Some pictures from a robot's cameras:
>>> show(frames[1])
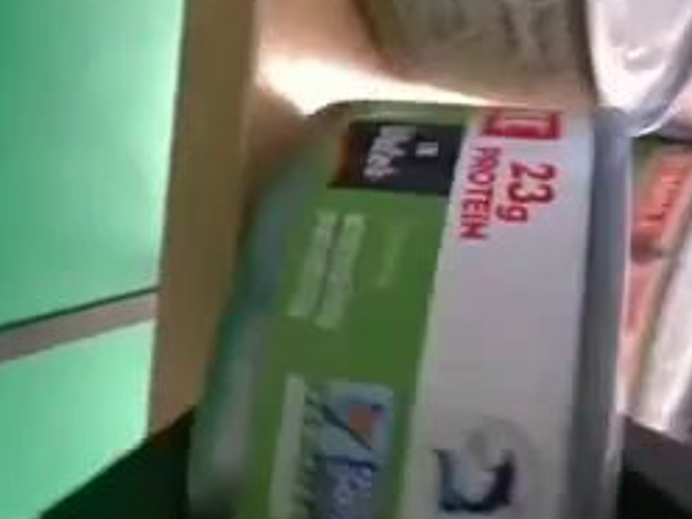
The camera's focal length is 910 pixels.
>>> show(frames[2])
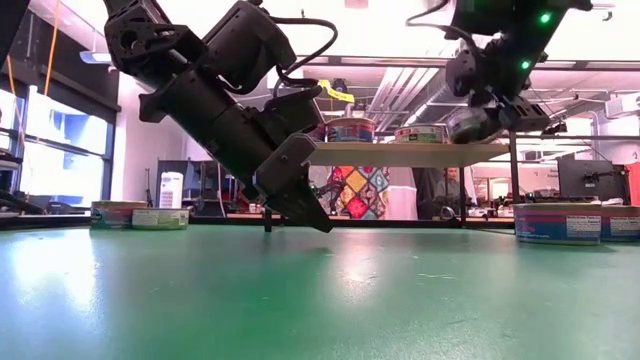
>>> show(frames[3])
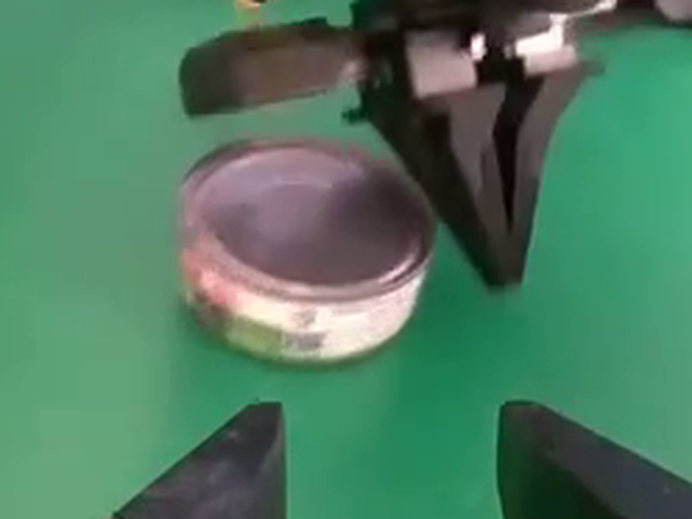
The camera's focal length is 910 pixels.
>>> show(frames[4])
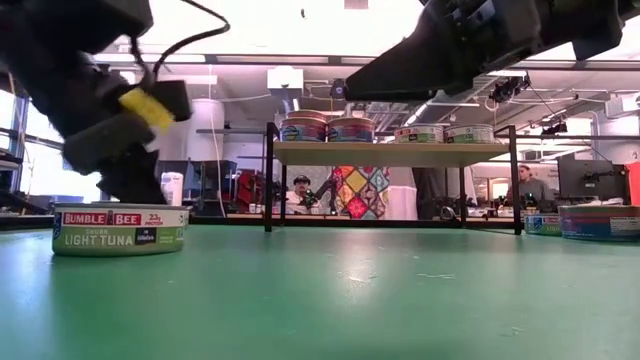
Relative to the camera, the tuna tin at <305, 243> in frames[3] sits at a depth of 29 cm.
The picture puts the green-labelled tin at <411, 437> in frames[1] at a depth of 8 cm.
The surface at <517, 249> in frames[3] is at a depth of 30 cm.
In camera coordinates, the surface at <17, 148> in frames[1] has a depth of 28 cm.
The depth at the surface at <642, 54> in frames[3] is 53 cm.
